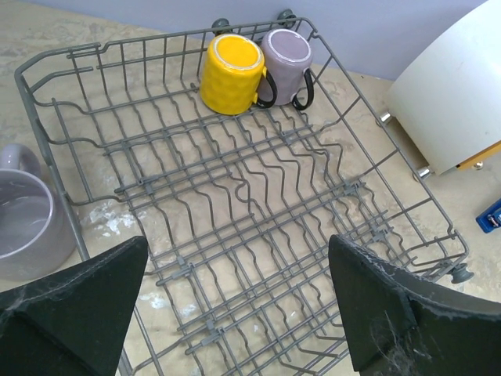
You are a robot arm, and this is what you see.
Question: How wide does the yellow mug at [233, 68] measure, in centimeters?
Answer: 10 centimeters

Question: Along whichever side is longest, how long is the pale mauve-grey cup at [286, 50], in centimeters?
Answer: 13 centimeters

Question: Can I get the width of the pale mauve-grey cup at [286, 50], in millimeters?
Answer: 63 millimeters

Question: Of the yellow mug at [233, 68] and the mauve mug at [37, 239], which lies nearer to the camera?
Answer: the mauve mug

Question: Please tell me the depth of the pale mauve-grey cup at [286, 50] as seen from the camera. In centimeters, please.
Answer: 46 centimeters

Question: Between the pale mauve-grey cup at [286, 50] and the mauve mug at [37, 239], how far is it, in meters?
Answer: 0.40 meters

